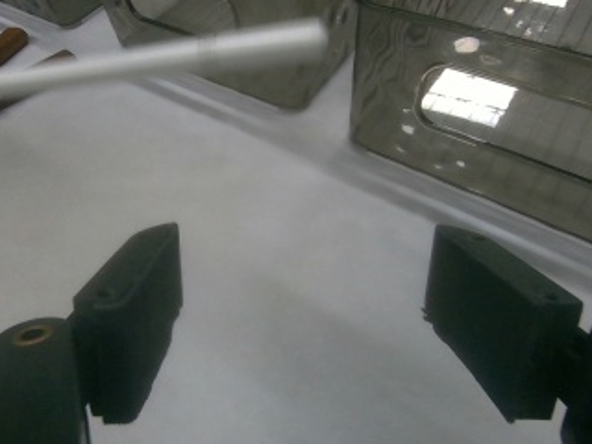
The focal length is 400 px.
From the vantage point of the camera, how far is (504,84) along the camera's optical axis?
5.86 inches

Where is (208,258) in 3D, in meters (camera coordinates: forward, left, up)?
(0.182, 0.040, -0.017)

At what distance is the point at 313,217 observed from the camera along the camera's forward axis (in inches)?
7.57

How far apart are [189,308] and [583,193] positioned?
163 millimetres

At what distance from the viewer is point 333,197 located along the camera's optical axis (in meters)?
0.198

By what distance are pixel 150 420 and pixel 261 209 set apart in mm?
101

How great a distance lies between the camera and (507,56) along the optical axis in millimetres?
139

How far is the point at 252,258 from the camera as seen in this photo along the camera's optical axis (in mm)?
181

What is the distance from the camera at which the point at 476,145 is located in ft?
0.566

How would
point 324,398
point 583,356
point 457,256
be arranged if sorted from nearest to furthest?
point 583,356
point 457,256
point 324,398

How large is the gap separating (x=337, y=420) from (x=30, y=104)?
0.846 feet

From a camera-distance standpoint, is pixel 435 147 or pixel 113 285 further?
pixel 435 147

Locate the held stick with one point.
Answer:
(106,61)

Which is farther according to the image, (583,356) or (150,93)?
(150,93)

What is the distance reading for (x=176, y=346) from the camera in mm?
160

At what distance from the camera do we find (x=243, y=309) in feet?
0.551

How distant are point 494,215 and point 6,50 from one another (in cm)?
32.9

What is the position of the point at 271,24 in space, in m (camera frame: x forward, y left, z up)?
(0.190, 0.012, 0.093)
